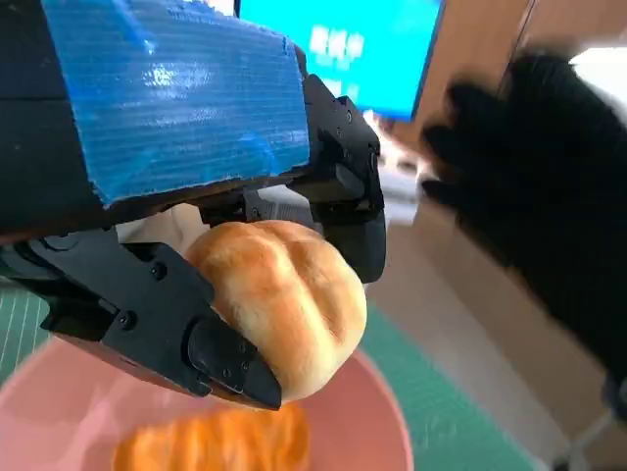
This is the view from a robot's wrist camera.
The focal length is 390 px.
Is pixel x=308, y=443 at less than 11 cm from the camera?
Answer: No.
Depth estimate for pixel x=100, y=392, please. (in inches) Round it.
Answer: About 9 in.
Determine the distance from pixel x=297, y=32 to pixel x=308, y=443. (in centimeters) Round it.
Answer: About 108 cm.
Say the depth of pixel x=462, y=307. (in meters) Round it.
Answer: About 2.08 m.
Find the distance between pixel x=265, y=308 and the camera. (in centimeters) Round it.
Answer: About 12 cm.
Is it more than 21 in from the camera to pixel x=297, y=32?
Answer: Yes.
